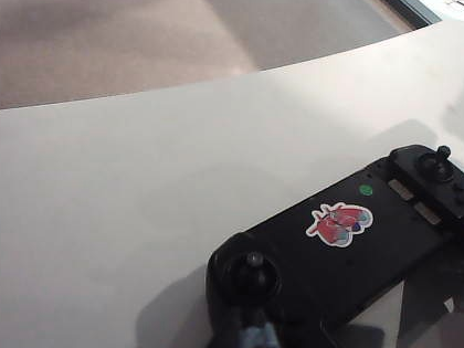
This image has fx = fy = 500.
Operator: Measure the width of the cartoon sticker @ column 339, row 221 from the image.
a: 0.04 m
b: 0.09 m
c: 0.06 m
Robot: a
